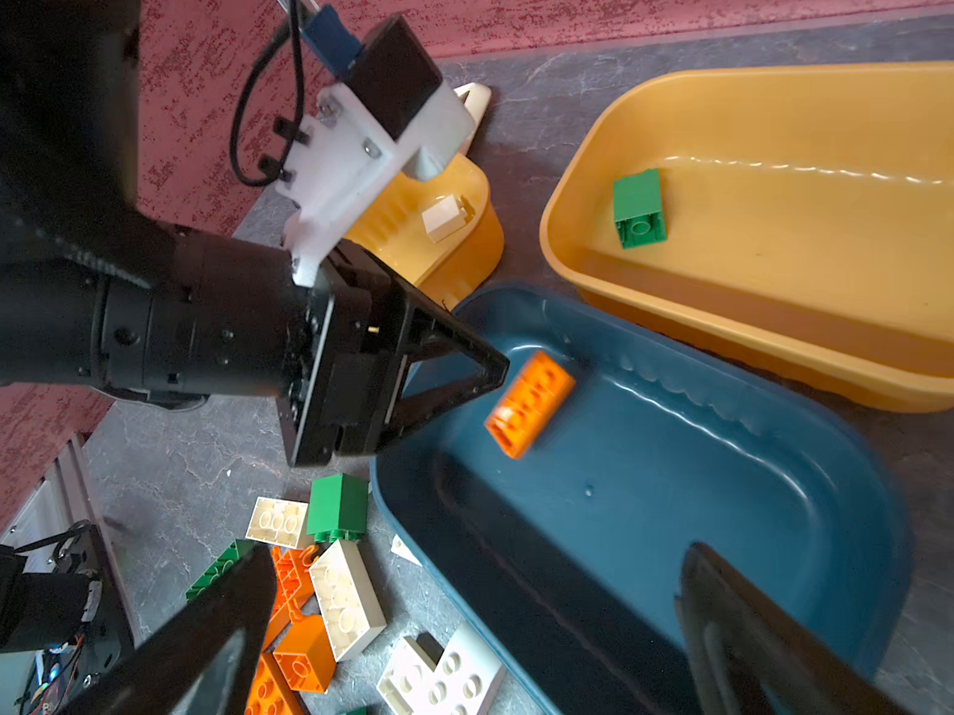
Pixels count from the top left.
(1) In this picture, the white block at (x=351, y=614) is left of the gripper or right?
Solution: Left.
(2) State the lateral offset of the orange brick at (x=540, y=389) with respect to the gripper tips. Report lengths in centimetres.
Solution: Right: 4.6 centimetres.
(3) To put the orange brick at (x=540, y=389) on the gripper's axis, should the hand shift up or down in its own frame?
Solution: Down.
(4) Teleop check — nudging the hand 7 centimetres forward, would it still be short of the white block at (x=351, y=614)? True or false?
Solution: True.
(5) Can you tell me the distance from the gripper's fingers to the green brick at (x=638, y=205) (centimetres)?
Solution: 26.9 centimetres.
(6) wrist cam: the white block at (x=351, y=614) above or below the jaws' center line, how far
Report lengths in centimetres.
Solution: Down: 19.3 centimetres.
